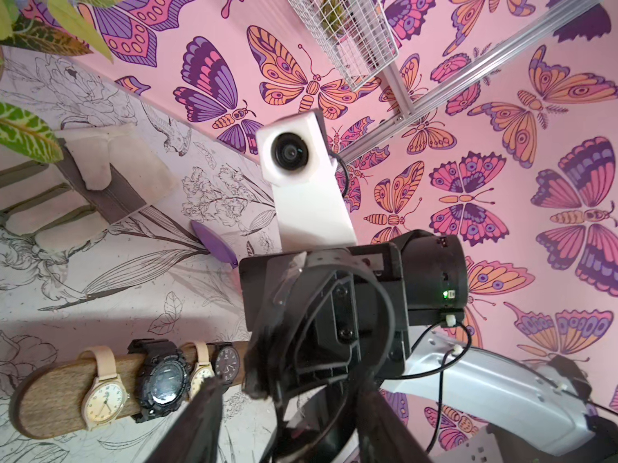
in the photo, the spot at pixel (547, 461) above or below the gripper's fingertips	below
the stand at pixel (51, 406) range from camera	0.209 metres
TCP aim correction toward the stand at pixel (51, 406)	left: 0.182 metres, then down: 0.112 metres
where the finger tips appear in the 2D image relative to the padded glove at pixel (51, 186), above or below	below
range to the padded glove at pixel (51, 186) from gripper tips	0.395 metres
